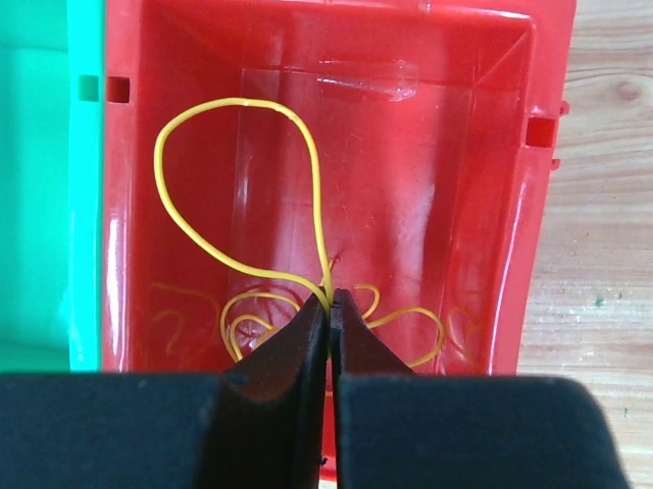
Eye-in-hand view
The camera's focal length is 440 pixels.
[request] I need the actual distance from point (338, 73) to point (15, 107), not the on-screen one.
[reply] 15.0 cm
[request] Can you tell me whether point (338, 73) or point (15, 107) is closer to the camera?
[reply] Point (338, 73)
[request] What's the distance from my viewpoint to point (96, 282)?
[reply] 13.1 cm
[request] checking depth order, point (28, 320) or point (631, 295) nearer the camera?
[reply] Point (631, 295)
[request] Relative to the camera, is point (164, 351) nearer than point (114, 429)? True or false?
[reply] False
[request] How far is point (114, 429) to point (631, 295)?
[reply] 21.2 cm
